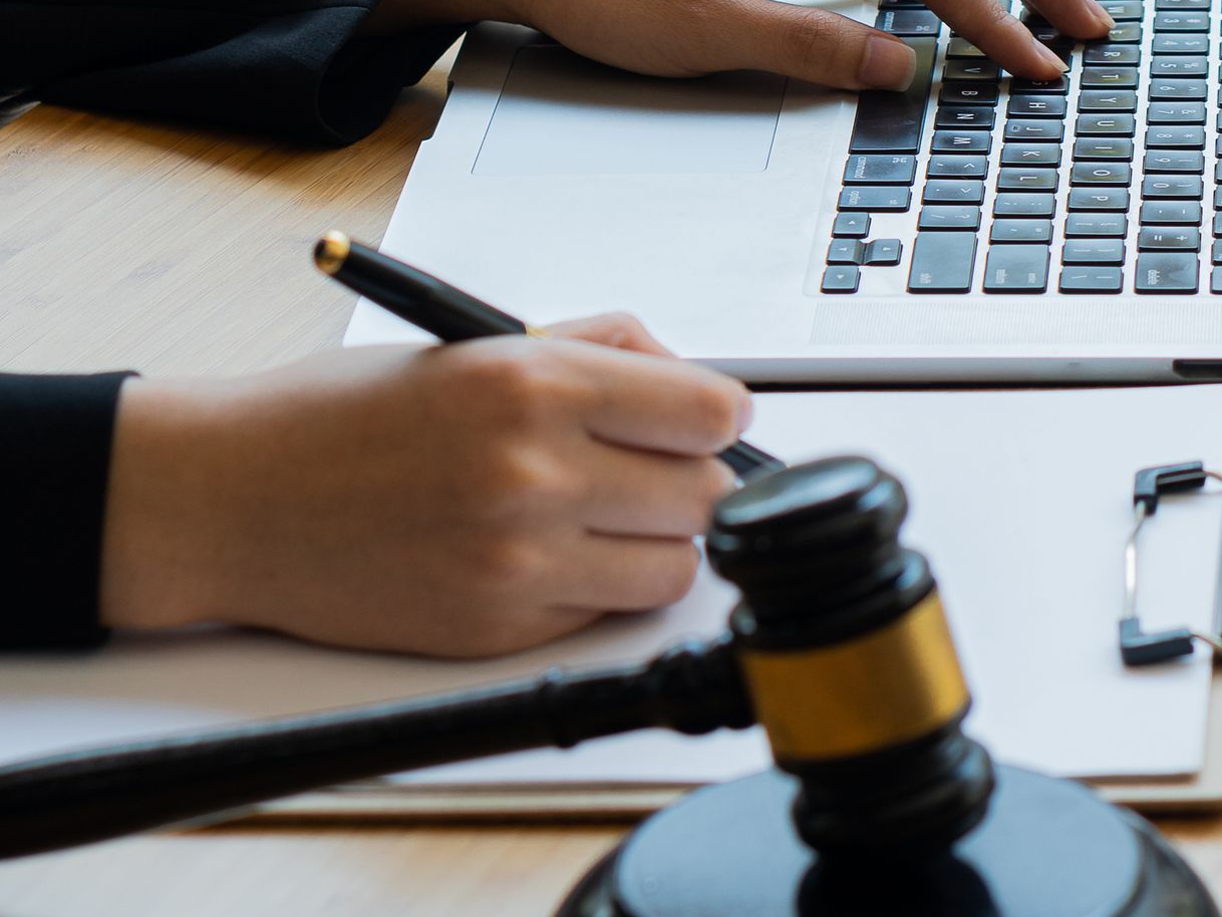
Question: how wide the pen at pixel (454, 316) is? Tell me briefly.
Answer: Something like 0.9 centimetres.

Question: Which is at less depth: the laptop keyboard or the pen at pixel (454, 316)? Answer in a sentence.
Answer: It looks like the pen is nearer.

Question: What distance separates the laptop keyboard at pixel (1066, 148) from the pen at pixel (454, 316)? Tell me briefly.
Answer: About 21.1 centimetres, straight-line.

